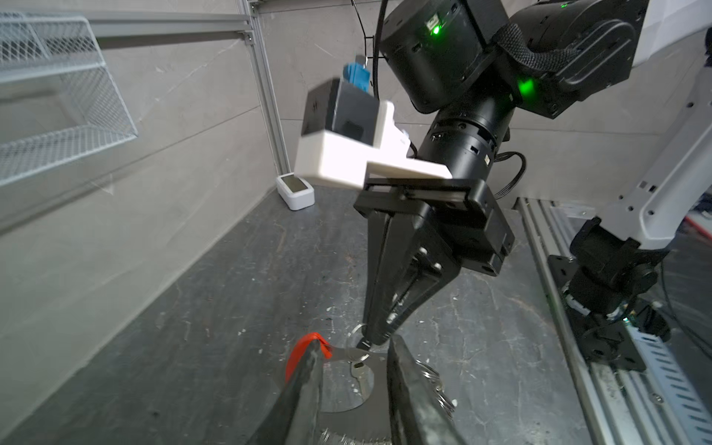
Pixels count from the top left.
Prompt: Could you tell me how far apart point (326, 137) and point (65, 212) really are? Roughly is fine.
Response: ~50 centimetres.

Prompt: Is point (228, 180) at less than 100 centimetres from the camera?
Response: Yep.

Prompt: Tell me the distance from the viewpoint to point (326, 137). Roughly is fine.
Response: ~11 centimetres.

